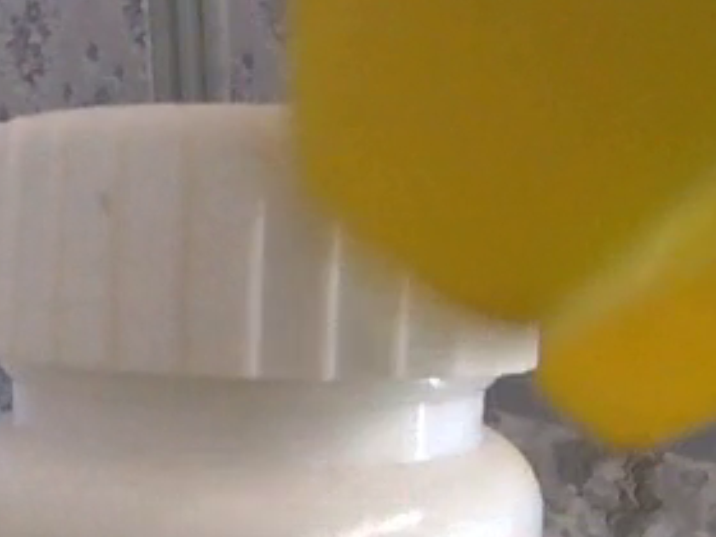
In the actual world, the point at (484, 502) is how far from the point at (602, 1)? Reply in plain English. distance from the point at (484, 502) to the point at (602, 1) is roughly 0.036 m
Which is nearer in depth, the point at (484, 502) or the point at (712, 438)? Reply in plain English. Of the point at (484, 502) and the point at (712, 438), nearest the camera position is the point at (484, 502).
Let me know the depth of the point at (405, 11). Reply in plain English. The distance between the lens and the point at (405, 11) is 0.044 m.
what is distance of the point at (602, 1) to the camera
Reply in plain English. Seen from the camera, the point at (602, 1) lies at a depth of 0.039 m.
